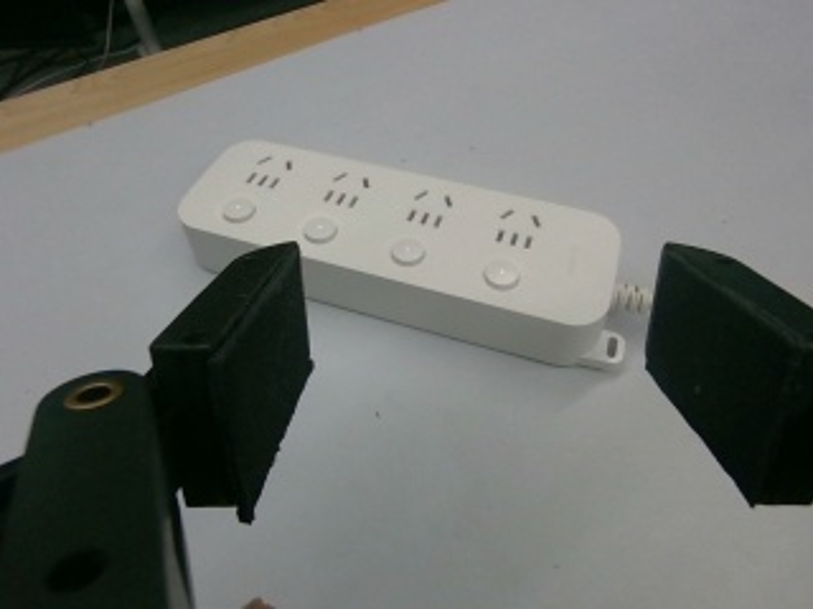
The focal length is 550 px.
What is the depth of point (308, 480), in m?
0.21
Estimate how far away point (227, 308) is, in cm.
8.3
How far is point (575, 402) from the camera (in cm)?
23.2
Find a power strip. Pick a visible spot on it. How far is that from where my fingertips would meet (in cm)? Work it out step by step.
Where the fingertips would meet: at (488, 314), depth ~ 11.2 cm
Power strip: at (481, 265), depth ~ 23.8 cm
Forward = object depth - fingertip depth = 23.8 - 11.2 = 12.6 cm
Right of the fingertips ~ 0.8 cm
Down from the fingertips ~ -1.9 cm
Distance = sqrt(forward**2 + right**2 + down**2) = sqrt(12.6**2 + 0.8**2 + (-1.9)**2) = 12.8 cm
